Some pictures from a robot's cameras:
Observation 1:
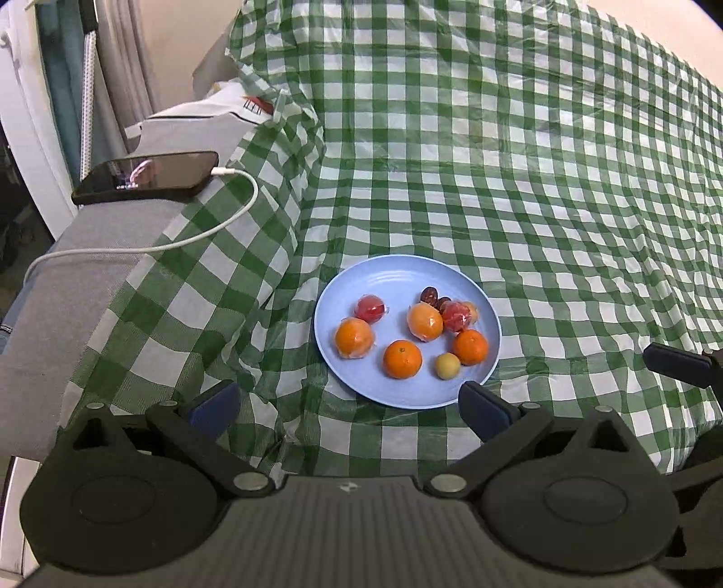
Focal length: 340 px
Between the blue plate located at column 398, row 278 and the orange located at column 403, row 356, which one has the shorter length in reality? The orange
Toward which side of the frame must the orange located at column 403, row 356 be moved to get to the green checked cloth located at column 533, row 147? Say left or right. Right
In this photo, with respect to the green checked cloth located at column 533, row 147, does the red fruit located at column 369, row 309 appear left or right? Left
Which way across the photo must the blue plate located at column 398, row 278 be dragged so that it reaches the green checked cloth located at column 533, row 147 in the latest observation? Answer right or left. Right
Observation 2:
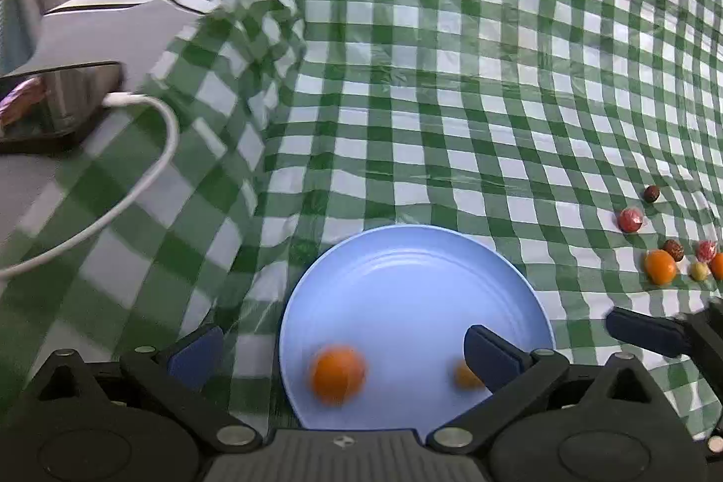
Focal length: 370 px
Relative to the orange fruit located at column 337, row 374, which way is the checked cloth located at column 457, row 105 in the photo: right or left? Right
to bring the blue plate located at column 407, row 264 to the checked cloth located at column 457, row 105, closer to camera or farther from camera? Farther
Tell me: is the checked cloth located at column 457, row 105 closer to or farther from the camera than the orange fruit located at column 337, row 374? Farther
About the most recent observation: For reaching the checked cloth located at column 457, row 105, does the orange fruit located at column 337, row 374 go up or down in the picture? Up
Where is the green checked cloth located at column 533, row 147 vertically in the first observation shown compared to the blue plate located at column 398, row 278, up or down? Up
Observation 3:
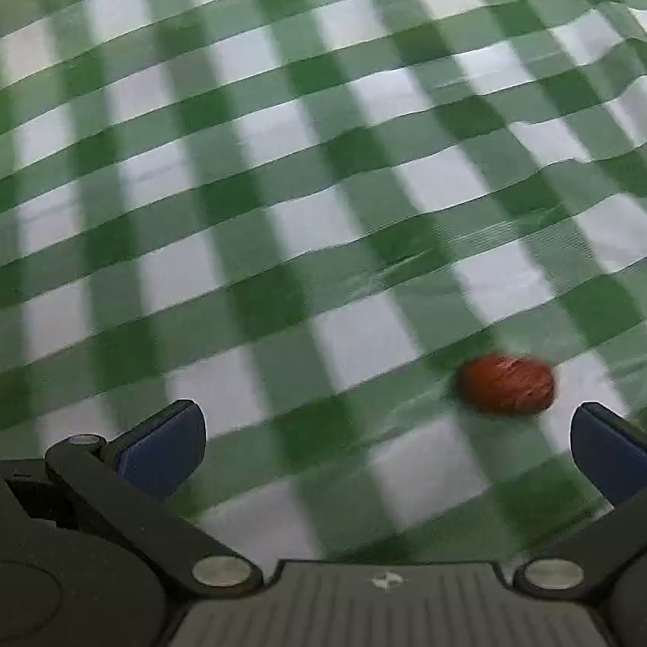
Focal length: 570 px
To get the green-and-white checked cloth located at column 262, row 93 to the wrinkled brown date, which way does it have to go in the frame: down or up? Down
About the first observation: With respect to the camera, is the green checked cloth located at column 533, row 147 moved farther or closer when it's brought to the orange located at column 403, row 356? Closer
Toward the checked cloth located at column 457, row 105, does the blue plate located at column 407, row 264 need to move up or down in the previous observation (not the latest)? Up
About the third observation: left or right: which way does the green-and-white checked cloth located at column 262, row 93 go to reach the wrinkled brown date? Right
